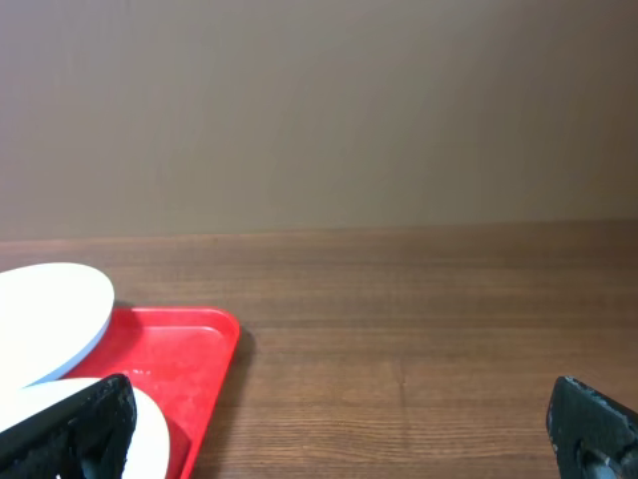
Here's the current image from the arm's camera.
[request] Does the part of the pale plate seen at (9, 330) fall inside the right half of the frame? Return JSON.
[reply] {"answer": "no"}
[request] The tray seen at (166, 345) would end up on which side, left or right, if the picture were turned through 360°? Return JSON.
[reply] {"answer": "left"}
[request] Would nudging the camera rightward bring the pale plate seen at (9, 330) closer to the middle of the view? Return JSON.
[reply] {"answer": "no"}
